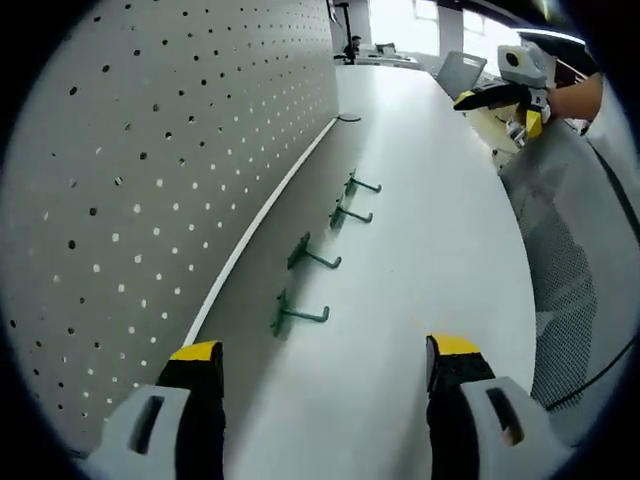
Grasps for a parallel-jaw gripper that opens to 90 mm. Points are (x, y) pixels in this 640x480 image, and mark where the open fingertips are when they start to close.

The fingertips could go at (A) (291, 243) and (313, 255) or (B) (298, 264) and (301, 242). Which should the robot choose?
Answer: A

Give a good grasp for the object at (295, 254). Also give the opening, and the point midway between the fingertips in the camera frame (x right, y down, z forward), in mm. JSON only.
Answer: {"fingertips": [[289, 249], [311, 257]], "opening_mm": 27, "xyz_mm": [-24, 9, 219]}

